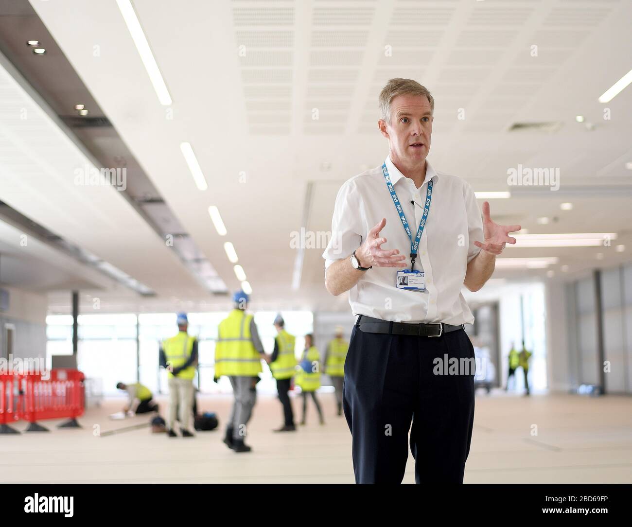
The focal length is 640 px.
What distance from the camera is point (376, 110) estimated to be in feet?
26.1

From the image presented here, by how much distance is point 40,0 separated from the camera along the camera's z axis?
562cm

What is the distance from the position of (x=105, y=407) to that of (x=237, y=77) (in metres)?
18.1

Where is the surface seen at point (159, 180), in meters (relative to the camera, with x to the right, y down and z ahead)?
(-2.66, -1.41, 10.95)

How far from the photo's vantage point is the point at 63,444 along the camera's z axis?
30.1ft

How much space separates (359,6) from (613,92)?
3.69 metres

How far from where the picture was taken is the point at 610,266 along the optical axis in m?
22.1

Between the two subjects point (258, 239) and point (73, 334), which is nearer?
point (258, 239)

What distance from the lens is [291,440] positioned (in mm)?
8977

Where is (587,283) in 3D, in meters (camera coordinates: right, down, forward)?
(10.40, 0.75, 24.64)

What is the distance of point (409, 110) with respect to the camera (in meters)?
1.98

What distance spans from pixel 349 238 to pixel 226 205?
1089cm

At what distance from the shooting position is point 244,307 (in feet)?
27.0

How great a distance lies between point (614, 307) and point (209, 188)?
16.8m

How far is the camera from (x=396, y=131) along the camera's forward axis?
2018mm

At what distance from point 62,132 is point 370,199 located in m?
7.79

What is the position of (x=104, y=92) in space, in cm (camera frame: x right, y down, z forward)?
(-243, -197, 740)

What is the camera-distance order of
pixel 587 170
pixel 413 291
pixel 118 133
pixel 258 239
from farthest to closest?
pixel 258 239
pixel 587 170
pixel 118 133
pixel 413 291

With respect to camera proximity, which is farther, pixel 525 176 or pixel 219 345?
pixel 525 176

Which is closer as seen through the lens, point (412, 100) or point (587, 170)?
point (412, 100)

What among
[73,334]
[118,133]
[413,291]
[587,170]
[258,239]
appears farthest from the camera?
[73,334]

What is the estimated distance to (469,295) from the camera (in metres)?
30.5

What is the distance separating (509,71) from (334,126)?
2.46m
